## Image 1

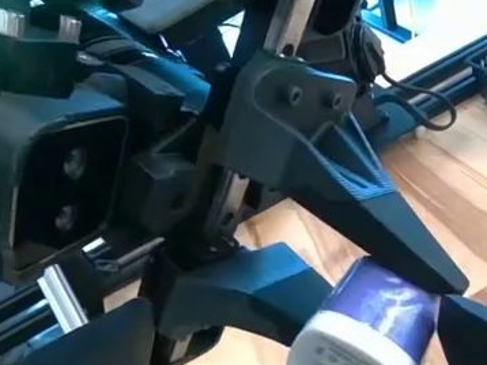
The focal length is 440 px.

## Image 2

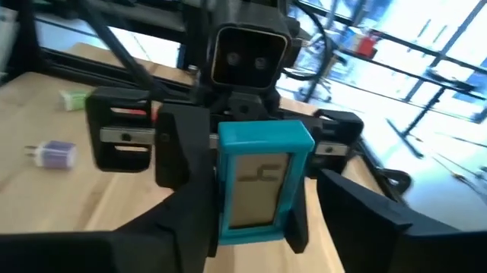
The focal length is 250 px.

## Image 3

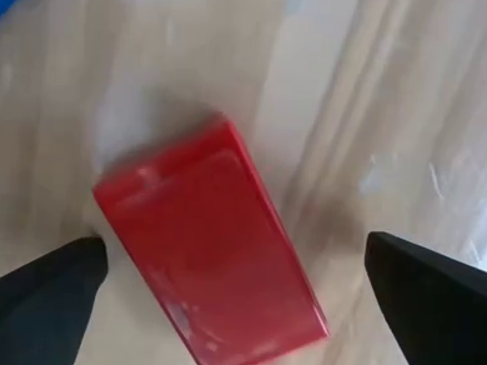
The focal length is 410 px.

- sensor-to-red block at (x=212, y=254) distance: 9 cm
